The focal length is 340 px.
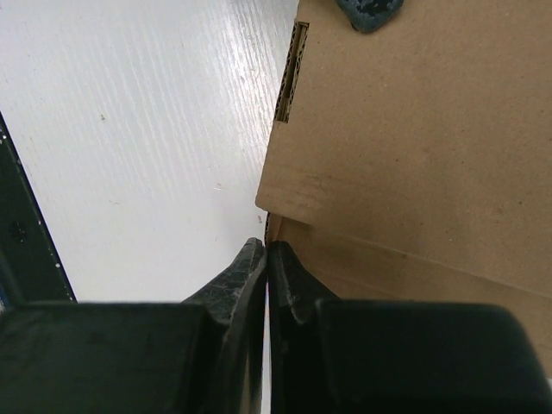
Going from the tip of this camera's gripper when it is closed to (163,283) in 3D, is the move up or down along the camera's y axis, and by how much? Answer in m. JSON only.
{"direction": "down", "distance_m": 0.030}

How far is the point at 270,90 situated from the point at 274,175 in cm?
5.9

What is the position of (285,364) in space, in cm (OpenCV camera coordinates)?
(0.2, 2.8, 5.9)

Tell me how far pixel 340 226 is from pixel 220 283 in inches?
1.95

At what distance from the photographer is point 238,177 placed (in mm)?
178

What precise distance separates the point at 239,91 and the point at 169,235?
3.55 inches

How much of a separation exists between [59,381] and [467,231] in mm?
116

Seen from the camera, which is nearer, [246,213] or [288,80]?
[288,80]

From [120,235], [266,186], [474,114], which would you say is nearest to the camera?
[474,114]

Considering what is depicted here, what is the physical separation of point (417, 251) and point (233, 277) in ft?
0.212

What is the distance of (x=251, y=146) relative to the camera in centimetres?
17.2

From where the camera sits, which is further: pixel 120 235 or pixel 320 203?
pixel 120 235

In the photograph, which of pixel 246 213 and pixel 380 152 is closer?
pixel 380 152

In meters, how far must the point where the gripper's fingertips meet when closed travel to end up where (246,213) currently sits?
0.038

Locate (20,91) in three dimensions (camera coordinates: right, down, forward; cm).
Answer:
(-14.6, -6.4, 19.8)

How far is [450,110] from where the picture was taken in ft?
0.340

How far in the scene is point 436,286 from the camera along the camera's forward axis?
0.136 meters

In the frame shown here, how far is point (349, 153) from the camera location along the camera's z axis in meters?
0.114

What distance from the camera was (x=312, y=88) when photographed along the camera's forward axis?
110mm

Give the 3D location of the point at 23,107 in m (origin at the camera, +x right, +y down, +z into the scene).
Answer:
(-0.146, -0.056, 0.200)

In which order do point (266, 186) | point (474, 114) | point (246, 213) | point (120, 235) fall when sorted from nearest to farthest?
1. point (474, 114)
2. point (266, 186)
3. point (246, 213)
4. point (120, 235)

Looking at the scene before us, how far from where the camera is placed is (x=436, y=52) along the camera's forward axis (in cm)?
10.0

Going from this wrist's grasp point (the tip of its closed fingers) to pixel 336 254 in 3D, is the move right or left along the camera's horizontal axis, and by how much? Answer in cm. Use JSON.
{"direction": "right", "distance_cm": 2.9}

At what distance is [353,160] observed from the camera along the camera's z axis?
11.4 centimetres

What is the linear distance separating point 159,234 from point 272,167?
10.7 cm

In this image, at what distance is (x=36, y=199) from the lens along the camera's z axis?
0.709 ft

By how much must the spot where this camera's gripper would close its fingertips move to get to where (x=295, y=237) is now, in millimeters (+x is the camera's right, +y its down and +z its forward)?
(12, -4, -4)
